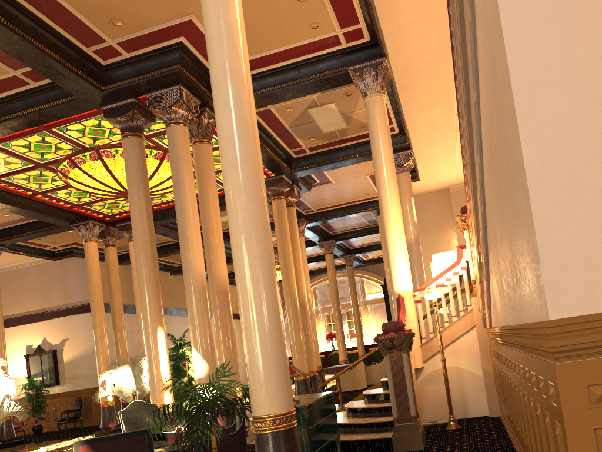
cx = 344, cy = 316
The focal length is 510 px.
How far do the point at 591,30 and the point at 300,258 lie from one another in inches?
454

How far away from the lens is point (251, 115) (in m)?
4.33

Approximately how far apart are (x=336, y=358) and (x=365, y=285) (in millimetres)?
5053

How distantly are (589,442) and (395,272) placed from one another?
601cm

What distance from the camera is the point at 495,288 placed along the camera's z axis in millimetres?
5275

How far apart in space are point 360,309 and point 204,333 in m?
21.9

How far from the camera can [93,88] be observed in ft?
25.9

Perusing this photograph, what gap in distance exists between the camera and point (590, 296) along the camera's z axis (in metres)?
2.34

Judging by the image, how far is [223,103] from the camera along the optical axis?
4.27m

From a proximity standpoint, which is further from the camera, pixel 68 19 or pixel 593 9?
pixel 68 19

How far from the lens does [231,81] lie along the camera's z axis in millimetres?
4272

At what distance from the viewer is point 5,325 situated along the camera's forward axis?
19042 mm

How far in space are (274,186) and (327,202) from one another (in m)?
4.20

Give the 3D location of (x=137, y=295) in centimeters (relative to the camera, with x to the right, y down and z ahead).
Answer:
(-584, -61, 1466)

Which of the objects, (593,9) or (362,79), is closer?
(593,9)

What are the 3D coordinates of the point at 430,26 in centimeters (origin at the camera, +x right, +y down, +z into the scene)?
(139, -472, 831)

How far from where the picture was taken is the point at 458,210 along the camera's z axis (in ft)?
57.4

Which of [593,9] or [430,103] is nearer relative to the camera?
[593,9]

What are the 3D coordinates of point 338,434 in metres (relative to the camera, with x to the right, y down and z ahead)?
(-0.01, 1.42, 6.23)

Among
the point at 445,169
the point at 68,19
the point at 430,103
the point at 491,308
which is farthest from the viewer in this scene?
the point at 445,169

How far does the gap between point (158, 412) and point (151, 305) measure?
14.3ft

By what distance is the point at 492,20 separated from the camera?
2.74m

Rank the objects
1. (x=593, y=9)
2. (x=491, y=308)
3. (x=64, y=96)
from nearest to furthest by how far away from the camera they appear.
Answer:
1. (x=593, y=9)
2. (x=491, y=308)
3. (x=64, y=96)
